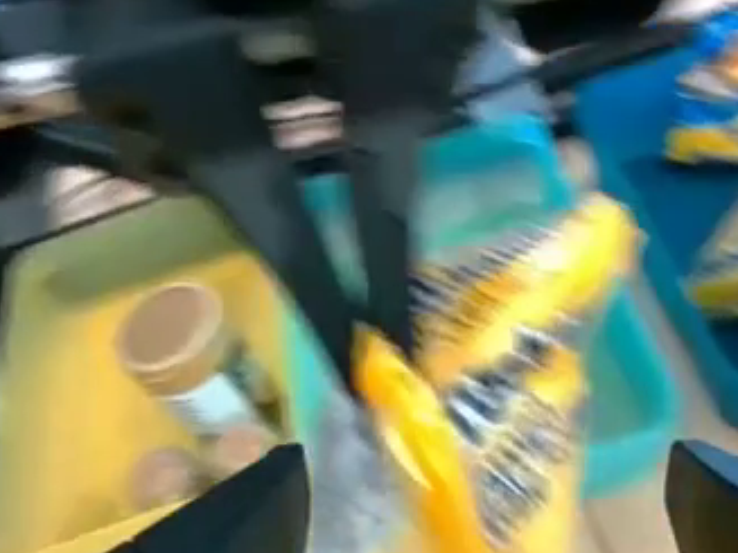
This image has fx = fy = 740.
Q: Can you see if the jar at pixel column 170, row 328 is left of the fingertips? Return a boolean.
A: true
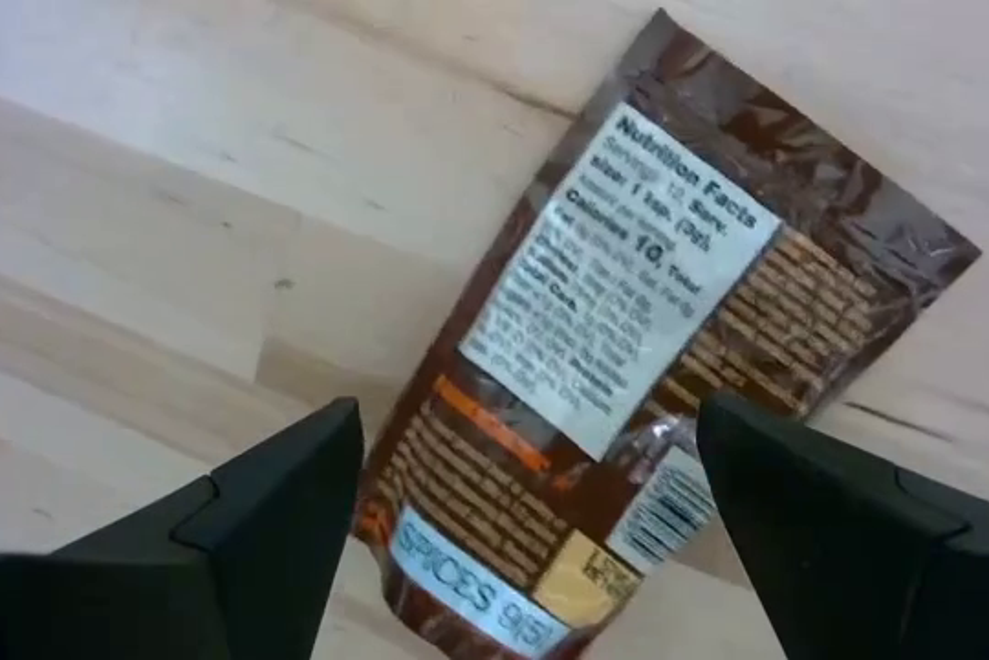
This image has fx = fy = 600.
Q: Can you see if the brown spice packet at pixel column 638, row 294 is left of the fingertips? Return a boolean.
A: false
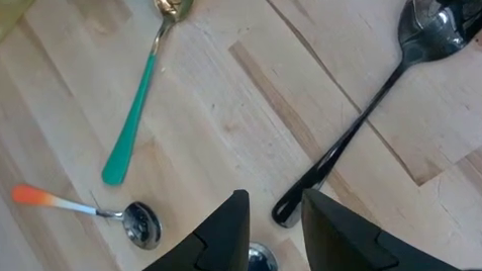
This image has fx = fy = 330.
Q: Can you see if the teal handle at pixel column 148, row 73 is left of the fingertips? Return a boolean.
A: true
